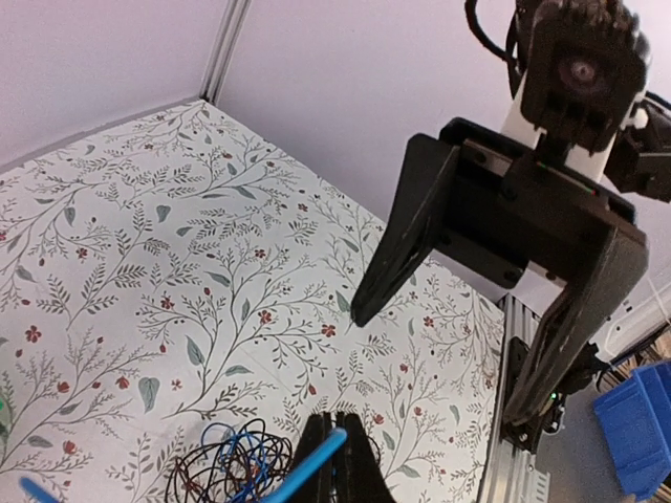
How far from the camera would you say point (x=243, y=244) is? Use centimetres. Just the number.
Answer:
43.4
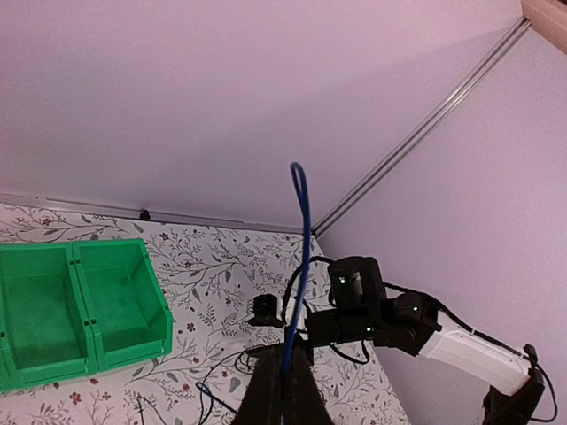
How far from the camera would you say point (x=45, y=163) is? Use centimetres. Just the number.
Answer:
40.2
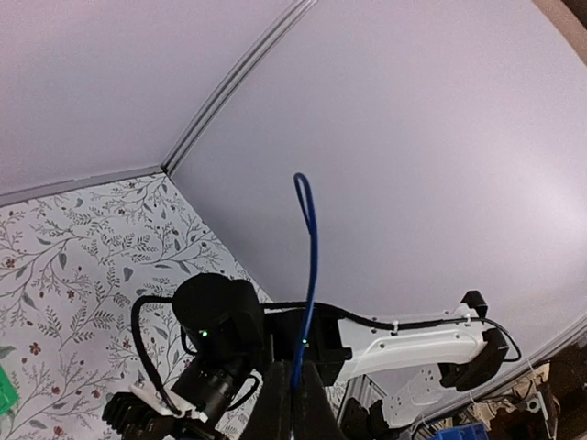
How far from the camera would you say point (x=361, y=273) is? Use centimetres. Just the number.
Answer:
70.3
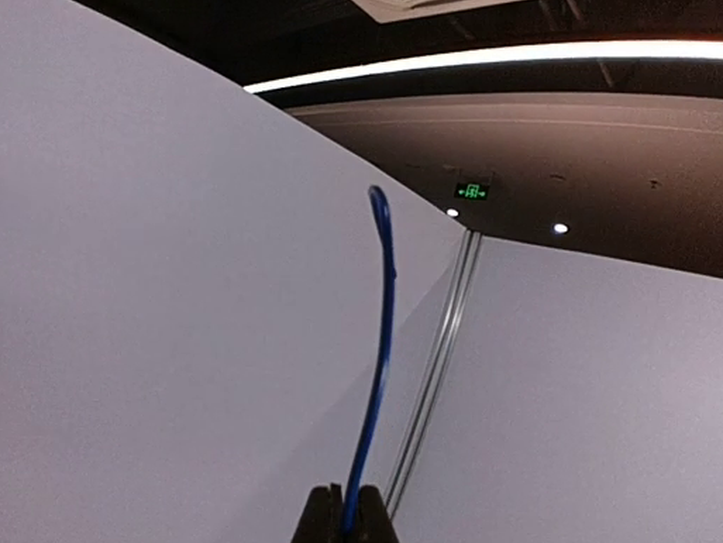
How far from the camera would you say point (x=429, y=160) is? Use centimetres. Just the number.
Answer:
380.3
